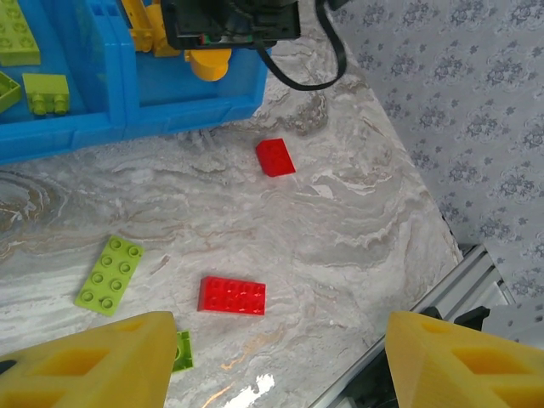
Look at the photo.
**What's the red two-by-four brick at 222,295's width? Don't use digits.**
three centimetres

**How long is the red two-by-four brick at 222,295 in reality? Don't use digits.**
seven centimetres

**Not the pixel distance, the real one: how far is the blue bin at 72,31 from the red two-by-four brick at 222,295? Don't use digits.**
twenty-seven centimetres

